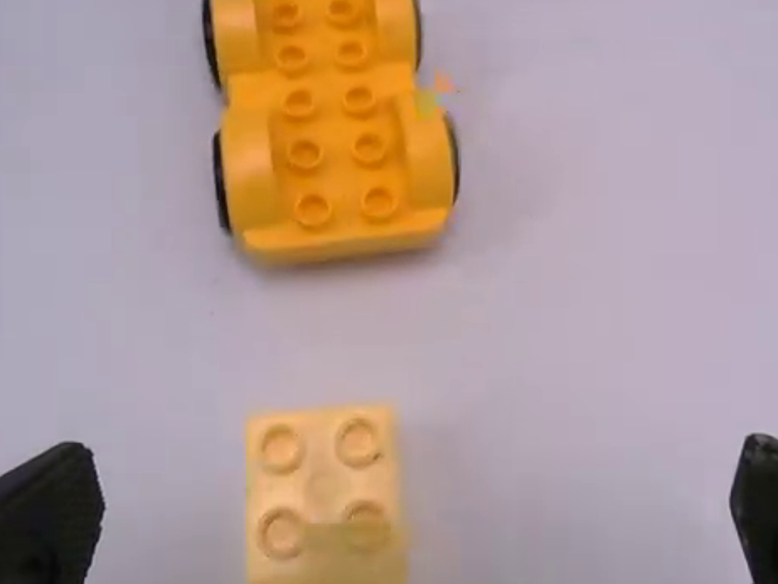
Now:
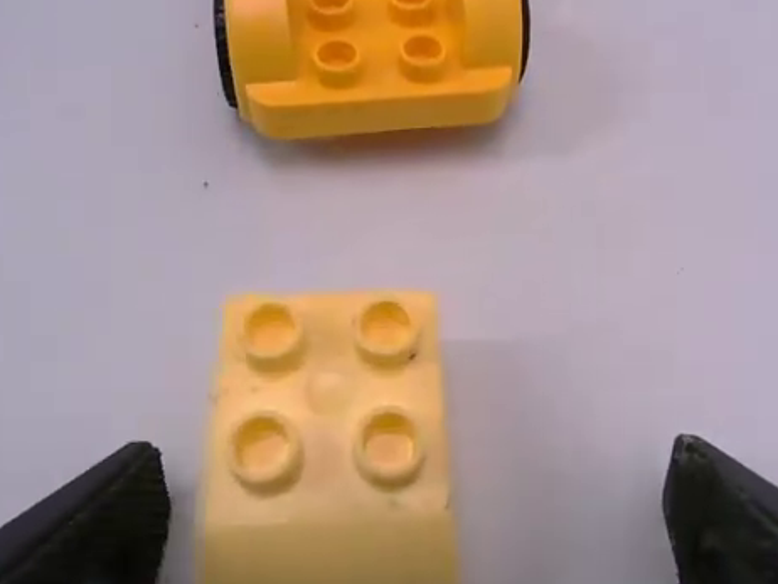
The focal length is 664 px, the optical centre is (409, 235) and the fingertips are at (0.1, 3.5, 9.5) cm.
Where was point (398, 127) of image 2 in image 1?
[360, 253]
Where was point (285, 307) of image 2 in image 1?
[288, 426]
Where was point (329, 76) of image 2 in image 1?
[307, 226]
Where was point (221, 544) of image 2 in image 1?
out of view
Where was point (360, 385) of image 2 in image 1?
[343, 482]
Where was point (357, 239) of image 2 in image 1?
[330, 337]
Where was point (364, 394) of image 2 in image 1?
[346, 489]
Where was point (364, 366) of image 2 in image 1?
[344, 467]
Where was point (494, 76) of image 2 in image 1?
[434, 216]
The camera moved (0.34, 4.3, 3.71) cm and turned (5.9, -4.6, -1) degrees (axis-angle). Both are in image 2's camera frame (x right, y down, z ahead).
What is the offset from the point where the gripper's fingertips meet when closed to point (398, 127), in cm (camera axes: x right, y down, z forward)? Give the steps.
Same point in image 1: (360, 253)
Lens distortion: small
Corrected for the turn = (360, 253) rotated by (-5.9, 4.6, 1) degrees = (412, 321)
Parallax in y = 321 - 127 = 194 px
Pixels from centre = 321 - 235 = 86 px
Depth = (focal length × move down - pixels from centre × move ahead) / parallax = (664 × 4.3 - 86 × 3.71) / 194 = (2855.2 - 319.06) / 194 = 2536.14 / 194 = 13.1 cm
Right of the camera = (x - centre x) × depth / focal length = (398 - 409) × 13.1 / 664 = -0.2 cm
Down from the camera = (y - centre y) × depth / focal length = (127 - 235) × 13.1 / 664 = -2.1 cm
From the fingertips = (right, down, depth) - fingertips = (-0.2, -2.1, 13.1) - (0.1, 3.5, 9.5) = (-0.3, -5.6, 3.6) cm
If I closed now, would that point be between the fingertips? no
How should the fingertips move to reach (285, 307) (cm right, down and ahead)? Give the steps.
Same point in image 1: (288, 426)
Lens distortion: small
Corrected for the turn = (288, 426) rotated by (-5.9, 4.6, 1) degrees = (335, 498)
Parallax in y = 498 - 307 = 191 px
Pixels from centre = 498 - 235 = 263 px
Depth = (focal length × move down - pixels from centre × move ahead) / parallax = (664 × 4.3 - 263 × 3.71) / 191 = (2855.2 - 975.73) / 191 = 1879.47 / 191 = 9.8 cm
Right of the camera = (x - centre x) × depth / focal length = (285 - 409) × 9.8 / 664 = -1.8 cm
Down from the camera = (y - centre y) × depth / focal length = (307 - 235) × 9.8 / 664 = 1.1 cm
From the fingertips = (right, down, depth) - fingertips = (-1.8, 1.1, 9.8) - (0.1, 3.5, 9.5) = (-1.9, -2.4, 0.3) cm
If I closed now, would that point be between the fingertips? no
